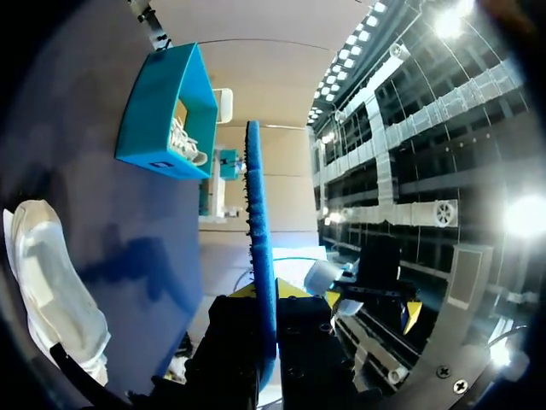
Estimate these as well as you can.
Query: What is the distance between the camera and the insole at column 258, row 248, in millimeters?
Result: 70
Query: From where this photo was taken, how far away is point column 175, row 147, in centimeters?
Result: 40.6
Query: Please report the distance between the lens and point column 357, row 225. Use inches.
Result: 220.2
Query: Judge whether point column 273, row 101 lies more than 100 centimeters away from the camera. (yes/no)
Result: yes
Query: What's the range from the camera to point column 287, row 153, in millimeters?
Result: 2566
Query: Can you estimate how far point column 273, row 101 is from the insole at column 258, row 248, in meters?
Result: 2.624
